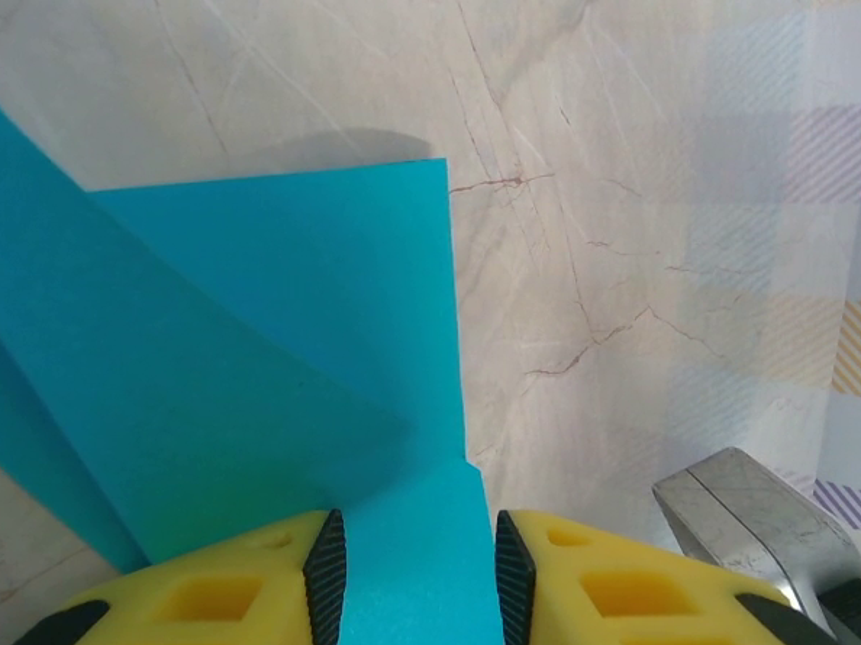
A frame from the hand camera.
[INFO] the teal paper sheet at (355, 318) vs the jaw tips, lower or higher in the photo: Higher.
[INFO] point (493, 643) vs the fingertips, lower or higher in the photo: Lower.
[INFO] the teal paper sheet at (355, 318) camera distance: 4 in.
